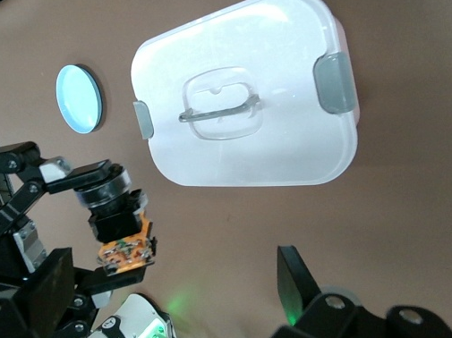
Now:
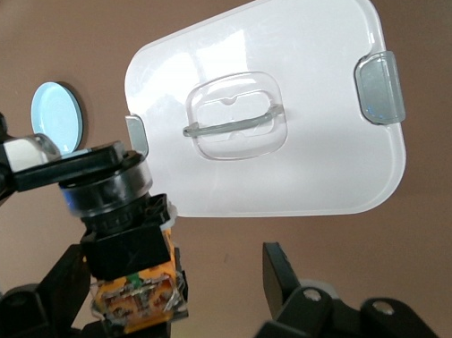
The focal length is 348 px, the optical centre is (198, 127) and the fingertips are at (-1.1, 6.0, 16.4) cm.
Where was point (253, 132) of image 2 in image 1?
[236, 117]
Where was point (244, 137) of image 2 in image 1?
[229, 121]
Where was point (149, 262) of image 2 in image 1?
[128, 233]
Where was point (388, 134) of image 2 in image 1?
[340, 121]
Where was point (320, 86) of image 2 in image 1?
[287, 80]
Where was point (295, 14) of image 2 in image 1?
[265, 19]
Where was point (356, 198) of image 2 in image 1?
[317, 172]
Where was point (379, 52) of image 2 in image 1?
[333, 53]
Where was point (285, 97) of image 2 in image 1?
[260, 89]
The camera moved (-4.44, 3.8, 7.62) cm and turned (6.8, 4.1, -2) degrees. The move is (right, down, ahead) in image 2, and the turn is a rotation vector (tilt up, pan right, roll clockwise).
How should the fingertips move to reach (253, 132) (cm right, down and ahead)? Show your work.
Same point in image 1: (236, 117)
Lens distortion: small
Corrected for the turn = (236, 117) rotated by (-6.8, -4.1, 2) degrees = (211, 159)
Shift in x = 211 - 253 = -42 px
Pixels from centre = 211 - 198 = 13 px
Depth = (focal length × move right - pixels from centre × move ahead) / shift = (348 × (-4.44) - 13 × 7.62) / (-42) = (-1545.12 - 99.06) / (-42) = -1644.18 / (-42) = 39.1 cm
Right of the camera = (x - centre x) × depth / focal length = (253 - 198) × 39.1 / 348 = 6.2 cm
Down from the camera = (y - centre y) × depth / focal length = (132 - 127) × 39.1 / 348 = 0.6 cm
Offset = (right, down, depth) - fingertips = (6.2, 0.6, 39.1) - (-1.1, 6.0, 16.4) = (7.3, -5.4, 22.7) cm
Between the fingers? no
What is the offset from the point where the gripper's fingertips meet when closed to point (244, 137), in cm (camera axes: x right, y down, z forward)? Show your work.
Same point in image 1: (229, 121)
Lens distortion: small
Corrected for the turn = (229, 121) rotated by (-6.8, -4.1, 2) degrees = (204, 163)
Shift in x = 204 - 244 = -40 px
Pixels from centre = 204 - 198 = 6 px
Depth = (focal length × move right - pixels from centre × move ahead) / shift = (348 × (-4.44) - 6 × 7.62) / (-40) = (-1545.12 - 45.72) / (-40) = -1590.84 / (-40) = 39.8 cm
Right of the camera = (x - centre x) × depth / focal length = (244 - 198) × 39.8 / 348 = 5.3 cm
Down from the camera = (y - centre y) × depth / focal length = (137 - 127) × 39.8 / 348 = 1.1 cm
Offset = (right, down, depth) - fingertips = (5.3, 1.1, 39.8) - (-1.1, 6.0, 16.4) = (6.4, -4.9, 23.4) cm
Between the fingers? no
